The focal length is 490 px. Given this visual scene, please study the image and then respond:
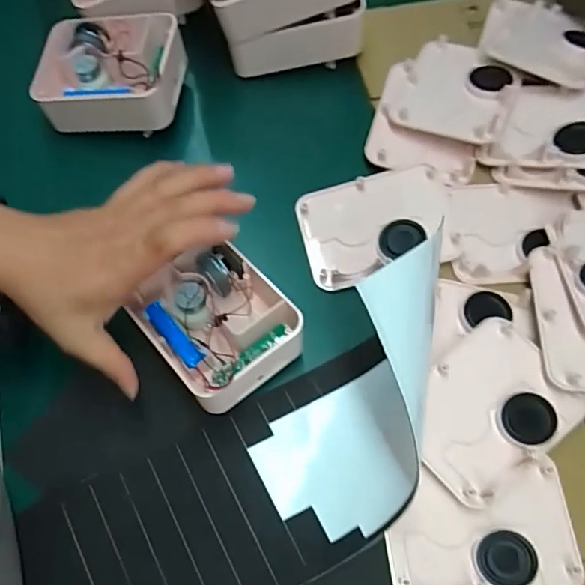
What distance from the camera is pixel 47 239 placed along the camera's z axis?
0.314 meters

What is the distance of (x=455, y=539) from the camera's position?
33.2 cm

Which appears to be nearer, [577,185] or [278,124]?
[577,185]

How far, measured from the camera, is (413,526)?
0.338 m

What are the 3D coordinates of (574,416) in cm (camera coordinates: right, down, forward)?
(20.4, 9.6, 36.7)

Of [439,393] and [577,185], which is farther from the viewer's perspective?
[577,185]

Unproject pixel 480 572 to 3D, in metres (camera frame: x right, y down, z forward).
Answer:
(0.130, 0.196, 0.319)

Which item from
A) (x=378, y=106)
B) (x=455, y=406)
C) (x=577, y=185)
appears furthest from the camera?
(x=378, y=106)

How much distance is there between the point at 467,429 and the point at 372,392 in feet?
0.239

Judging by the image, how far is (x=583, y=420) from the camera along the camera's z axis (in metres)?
0.367

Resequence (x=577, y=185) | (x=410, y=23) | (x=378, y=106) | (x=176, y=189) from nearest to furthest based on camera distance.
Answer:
(x=176, y=189)
(x=577, y=185)
(x=378, y=106)
(x=410, y=23)

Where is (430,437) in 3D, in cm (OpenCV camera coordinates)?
(10.0, 11.1, 35.5)

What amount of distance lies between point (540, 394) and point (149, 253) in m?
0.295

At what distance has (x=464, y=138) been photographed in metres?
0.474

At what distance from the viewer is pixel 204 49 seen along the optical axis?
568 millimetres

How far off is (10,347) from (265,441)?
0.226 metres

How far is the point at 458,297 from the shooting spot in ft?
1.375

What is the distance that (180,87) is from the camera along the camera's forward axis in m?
0.498

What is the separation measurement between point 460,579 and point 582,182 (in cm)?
33.6

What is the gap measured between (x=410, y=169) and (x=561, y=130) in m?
0.127

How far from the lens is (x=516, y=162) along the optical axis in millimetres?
471

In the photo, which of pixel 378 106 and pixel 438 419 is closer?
pixel 438 419

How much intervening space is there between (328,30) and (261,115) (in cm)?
9.8
